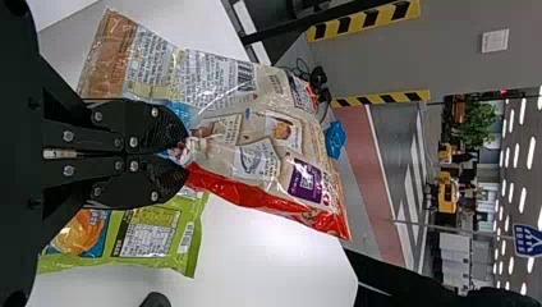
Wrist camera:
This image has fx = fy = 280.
The distance between the lens and the surface at (377, 174) is 13.0 ft.
Measured from the camera, the surface at (496, 253) is 24.5 ft away.
From the lens, the surface at (400, 186) is about 16.9 ft away.
The surface at (427, 129) sits 25.1 ft from the camera.
Depth-wise, of the surface at (330, 64) and the surface at (398, 159), the nearer is the surface at (330, 64).
The depth of the surface at (454, 21) is 5.4 ft.
The surface at (427, 129) lies at a distance from the surface at (377, 174) of about 15.4 ft.
